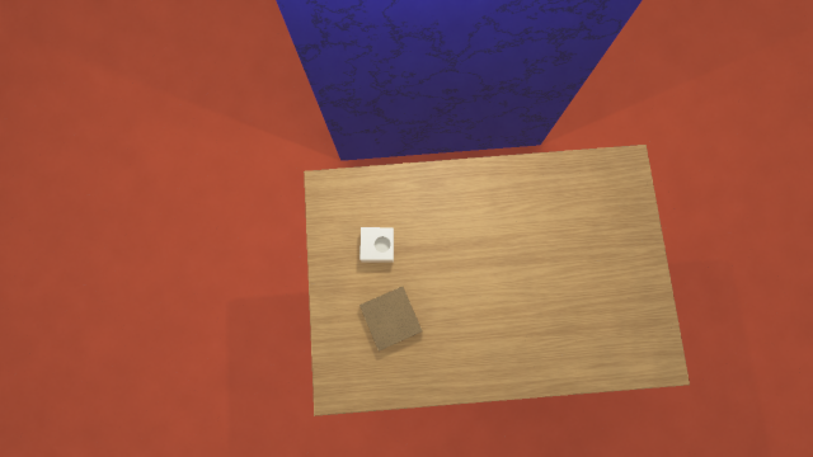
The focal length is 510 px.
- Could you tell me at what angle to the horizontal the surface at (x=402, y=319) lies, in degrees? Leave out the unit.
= 0
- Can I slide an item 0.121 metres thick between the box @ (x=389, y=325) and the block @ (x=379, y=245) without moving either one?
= no
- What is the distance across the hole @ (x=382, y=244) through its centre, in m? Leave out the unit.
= 0.036
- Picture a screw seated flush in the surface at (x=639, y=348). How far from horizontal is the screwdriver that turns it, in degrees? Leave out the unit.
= 90
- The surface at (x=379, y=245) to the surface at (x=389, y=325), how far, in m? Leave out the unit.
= 0.176
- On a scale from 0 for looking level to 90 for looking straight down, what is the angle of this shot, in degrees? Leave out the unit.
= 79
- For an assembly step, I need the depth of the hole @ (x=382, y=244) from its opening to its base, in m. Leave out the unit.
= 0.020
